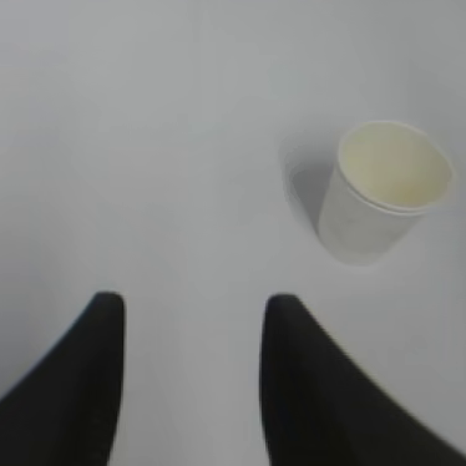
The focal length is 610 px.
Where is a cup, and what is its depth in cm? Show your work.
Pixel: (391, 175)
Opposite edges: (320, 238), (426, 134)
Span in the image = sqrt((426 - 320)^2 + (238 - 134)^2) = 148 px
Physical span ≈ 10.0 cm
Distance = focal length * physical span / span in the image = 610 * 10.0 / 148 = 41.2 cm
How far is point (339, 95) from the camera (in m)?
0.54
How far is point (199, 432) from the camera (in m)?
0.35
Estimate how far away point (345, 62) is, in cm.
57.3
